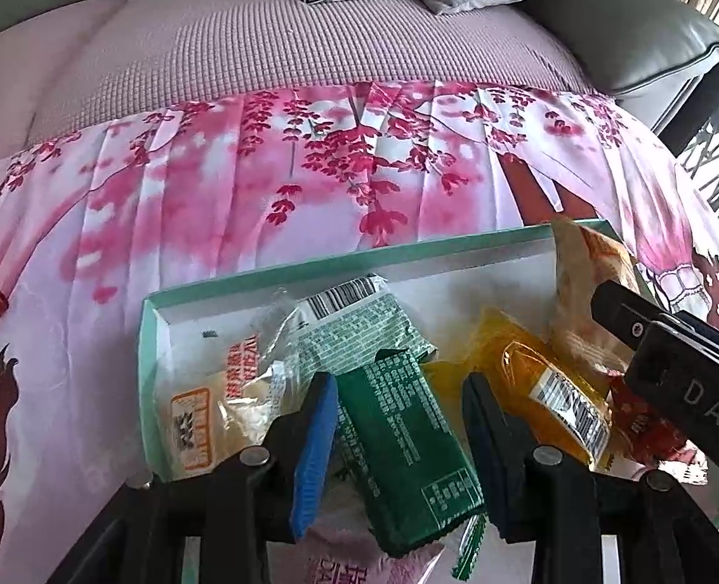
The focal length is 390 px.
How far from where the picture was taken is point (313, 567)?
0.12 m

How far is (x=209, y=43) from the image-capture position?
1.093 ft

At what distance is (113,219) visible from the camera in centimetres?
22.5

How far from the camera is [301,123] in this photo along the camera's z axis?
0.28m

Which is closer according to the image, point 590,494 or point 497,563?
point 590,494

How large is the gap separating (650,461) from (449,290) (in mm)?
149

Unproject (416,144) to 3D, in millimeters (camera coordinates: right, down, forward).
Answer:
(43, -114, 284)

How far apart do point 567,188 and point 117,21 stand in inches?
25.15

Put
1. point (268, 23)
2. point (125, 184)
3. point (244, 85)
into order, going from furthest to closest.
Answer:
point (268, 23) → point (244, 85) → point (125, 184)

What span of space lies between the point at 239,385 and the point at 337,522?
64 mm

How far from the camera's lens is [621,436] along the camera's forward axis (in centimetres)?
15.5

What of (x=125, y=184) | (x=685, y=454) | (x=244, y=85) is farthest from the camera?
(x=244, y=85)

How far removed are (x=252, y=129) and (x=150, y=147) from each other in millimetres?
84

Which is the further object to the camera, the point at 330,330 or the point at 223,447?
the point at 330,330

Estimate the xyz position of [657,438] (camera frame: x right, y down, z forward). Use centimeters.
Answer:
(14.2, 7.3, 13.8)

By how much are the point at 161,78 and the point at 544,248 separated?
38.0 centimetres

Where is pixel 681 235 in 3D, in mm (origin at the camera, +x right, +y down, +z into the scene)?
(305, -53, 275)

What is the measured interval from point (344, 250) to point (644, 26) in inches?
21.90

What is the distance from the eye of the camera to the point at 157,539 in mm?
57

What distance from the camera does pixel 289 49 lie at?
13.26 inches

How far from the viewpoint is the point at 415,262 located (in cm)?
21.2

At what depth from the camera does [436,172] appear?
0.884 feet

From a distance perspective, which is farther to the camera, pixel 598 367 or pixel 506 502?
pixel 598 367
